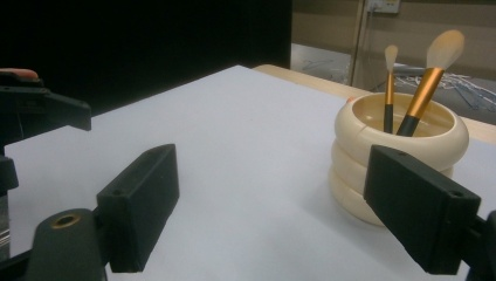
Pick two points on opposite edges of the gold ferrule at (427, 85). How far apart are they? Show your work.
True span ≈ 4.3 cm
Opposite edges: (413, 114), (436, 68)
Span in the image = √((436 − 413)² + (114 − 68)²) = 51 px
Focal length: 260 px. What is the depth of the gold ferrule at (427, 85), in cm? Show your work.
Depth = focal length × true span / span in the image = 260 × 4.3 / 51 = 21.9 cm
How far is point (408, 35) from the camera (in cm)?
135.5
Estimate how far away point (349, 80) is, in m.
1.734
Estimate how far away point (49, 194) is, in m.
0.316
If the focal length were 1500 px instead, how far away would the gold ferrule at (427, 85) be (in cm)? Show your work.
Depth = focal length × true span / span in the image = 1500 × 4.3 / 51 = 126.5 cm
